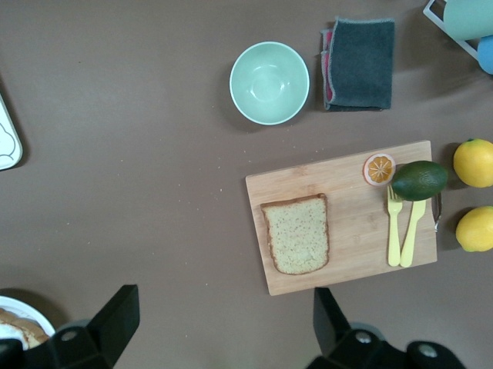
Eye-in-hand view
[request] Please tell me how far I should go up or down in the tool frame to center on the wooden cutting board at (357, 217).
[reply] Down 1.6 inches
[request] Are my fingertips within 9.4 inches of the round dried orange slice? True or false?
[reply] False
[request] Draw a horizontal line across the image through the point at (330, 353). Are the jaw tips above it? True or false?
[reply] True
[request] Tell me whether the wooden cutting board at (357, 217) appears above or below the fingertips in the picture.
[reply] Above
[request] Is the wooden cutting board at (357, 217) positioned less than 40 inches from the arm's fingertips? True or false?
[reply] True
